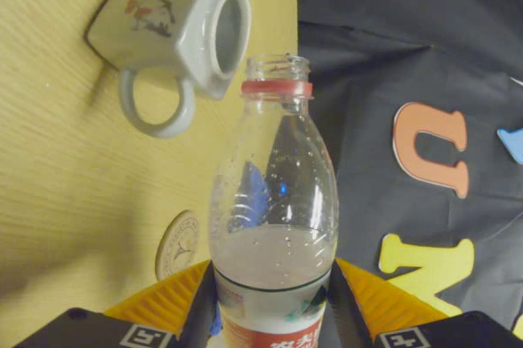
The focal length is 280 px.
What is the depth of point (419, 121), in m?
0.78
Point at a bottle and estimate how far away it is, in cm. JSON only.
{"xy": [273, 215], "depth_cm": 10.7}
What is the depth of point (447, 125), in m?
0.79
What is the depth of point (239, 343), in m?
0.12
